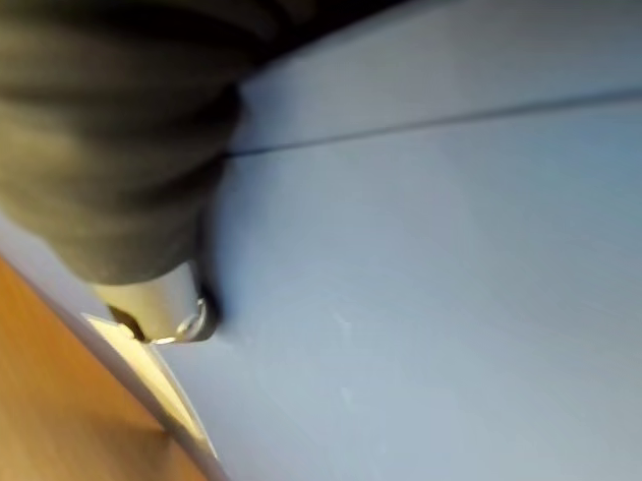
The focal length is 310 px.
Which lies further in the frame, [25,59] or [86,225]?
[86,225]

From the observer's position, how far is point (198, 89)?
6.9cm

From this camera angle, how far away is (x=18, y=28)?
6.3cm

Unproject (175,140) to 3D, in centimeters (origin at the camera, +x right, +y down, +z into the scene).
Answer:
(-3.5, -2.4, 7.4)

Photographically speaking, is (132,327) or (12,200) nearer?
(12,200)

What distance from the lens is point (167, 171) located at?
0.257ft

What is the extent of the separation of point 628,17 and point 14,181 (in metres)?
0.162

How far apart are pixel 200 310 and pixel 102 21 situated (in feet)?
0.504

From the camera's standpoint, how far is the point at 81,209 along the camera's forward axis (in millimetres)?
84

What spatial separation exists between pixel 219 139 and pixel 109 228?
0.141 feet

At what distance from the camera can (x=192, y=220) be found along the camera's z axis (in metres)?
0.103

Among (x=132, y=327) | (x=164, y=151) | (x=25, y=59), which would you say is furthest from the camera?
(x=132, y=327)

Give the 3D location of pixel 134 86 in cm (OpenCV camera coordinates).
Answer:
(-3.7, -3.0, 6.1)

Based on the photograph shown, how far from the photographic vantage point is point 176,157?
0.077 meters

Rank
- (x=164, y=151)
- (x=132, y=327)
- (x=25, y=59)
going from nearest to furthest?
(x=25, y=59) → (x=164, y=151) → (x=132, y=327)

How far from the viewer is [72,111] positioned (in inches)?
2.37

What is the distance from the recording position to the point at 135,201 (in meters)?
0.082

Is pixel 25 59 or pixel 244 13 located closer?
pixel 25 59

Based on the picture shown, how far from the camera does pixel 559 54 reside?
8.5 centimetres

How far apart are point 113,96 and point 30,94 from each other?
14 millimetres

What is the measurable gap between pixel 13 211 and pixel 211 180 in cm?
5.9

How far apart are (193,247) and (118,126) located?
0.088 m

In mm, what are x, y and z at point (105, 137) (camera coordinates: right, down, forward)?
(-46, -22, 65)
